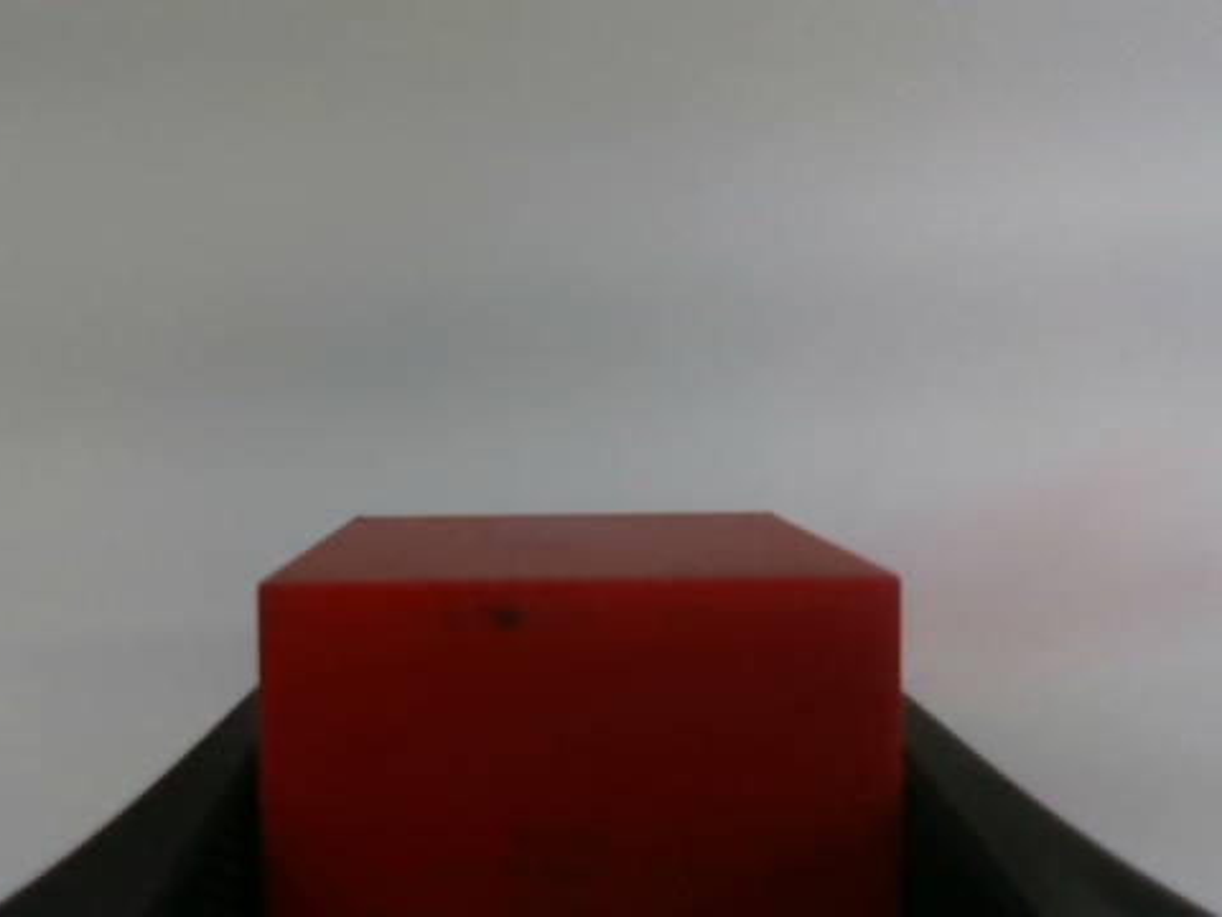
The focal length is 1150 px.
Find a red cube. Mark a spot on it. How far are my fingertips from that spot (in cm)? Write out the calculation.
Where the fingertips would meet: pixel (593, 763), depth ~ 11.9 cm
Red cube: pixel (581, 709), depth ~ 9.3 cm
Forward = object depth - fingertip depth = 9.3 - 11.9 = -2.6 cm
Right of the fingertips ~ -0.2 cm
Down from the fingertips ~ -1.1 cm
Total distance = sqrt(forward**2 + right**2 + down**2) = sqrt((-2.6)**2 + (-0.2)**2 + (-1.1)**2) = 2.8 cm
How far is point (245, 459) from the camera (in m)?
0.270
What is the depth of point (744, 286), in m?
0.255
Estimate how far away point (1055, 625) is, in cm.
24.3
